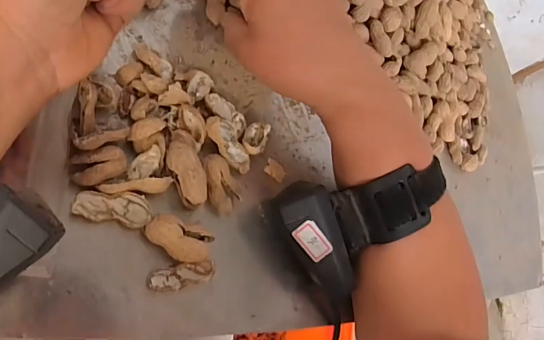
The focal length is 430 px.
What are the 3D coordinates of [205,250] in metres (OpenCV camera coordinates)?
(-0.035, 0.043, 0.224)

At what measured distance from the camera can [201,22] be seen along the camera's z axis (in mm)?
295

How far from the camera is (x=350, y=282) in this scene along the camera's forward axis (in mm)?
257

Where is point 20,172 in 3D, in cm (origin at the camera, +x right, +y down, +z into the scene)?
(-12.6, -0.1, 18.9)

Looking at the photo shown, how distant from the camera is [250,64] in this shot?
0.800ft

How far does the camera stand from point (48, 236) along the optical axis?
14.7 cm

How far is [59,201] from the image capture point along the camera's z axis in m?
0.201

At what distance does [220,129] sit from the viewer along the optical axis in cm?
25.8

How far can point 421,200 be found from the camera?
229 mm

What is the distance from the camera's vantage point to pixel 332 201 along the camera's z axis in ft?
0.810

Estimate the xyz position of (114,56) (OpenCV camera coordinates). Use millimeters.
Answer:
(-97, -75, 253)

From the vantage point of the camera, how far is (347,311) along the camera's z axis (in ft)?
0.886
